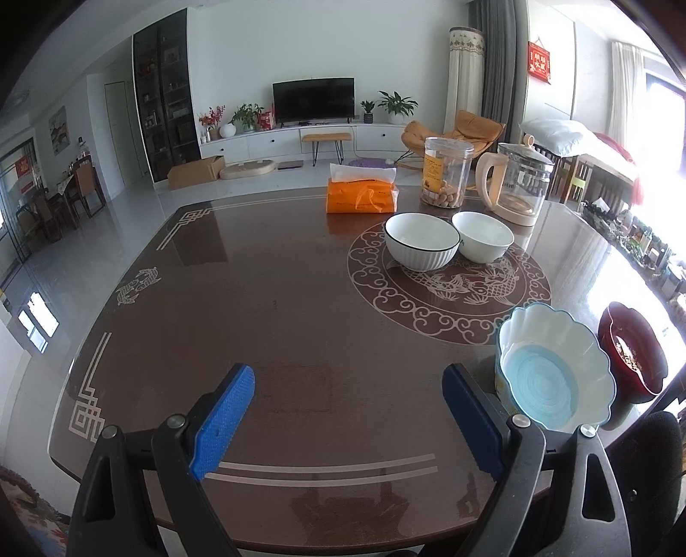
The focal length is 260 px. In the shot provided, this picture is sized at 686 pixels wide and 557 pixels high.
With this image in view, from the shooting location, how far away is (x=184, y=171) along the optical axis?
2.18 metres

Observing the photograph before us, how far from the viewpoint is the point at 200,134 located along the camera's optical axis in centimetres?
222.7

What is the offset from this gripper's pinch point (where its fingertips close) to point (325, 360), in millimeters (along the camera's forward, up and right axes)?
(151, -37, -24)

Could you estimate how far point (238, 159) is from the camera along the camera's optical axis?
96.61 inches

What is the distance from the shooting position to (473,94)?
6.232ft

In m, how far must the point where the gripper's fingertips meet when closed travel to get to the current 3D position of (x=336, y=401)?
0.14

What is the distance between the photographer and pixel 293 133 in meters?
2.34

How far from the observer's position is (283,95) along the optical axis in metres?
2.15

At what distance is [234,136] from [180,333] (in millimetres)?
2846

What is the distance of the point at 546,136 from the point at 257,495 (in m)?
2.31

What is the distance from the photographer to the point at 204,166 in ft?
7.16

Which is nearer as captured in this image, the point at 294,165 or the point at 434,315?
the point at 434,315

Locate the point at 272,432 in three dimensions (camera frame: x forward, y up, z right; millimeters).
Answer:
(220, -131, -72)

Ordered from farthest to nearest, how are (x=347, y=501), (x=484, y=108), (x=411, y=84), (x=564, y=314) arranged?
(x=411, y=84)
(x=484, y=108)
(x=564, y=314)
(x=347, y=501)

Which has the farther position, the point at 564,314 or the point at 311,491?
the point at 564,314

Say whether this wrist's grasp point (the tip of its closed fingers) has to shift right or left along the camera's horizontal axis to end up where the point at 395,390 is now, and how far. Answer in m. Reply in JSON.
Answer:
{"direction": "right", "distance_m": 0.049}

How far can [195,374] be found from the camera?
0.26 meters

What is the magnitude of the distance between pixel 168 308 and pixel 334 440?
309 mm

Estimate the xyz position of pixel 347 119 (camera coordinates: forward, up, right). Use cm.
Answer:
(239.9, 189.0, 0.2)

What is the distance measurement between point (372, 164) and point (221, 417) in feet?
8.66

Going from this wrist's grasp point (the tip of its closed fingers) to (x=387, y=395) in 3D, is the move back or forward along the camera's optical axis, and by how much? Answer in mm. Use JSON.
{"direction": "forward", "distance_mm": 118}

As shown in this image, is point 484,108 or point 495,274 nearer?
point 495,274

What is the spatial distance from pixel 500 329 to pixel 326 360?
19.0 cm

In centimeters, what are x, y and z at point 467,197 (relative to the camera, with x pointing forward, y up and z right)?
(62.5, 26.3, 32.4)

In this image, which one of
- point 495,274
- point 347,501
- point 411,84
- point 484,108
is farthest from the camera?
point 411,84

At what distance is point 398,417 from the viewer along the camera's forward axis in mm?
232

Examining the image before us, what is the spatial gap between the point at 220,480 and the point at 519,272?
51.7 centimetres
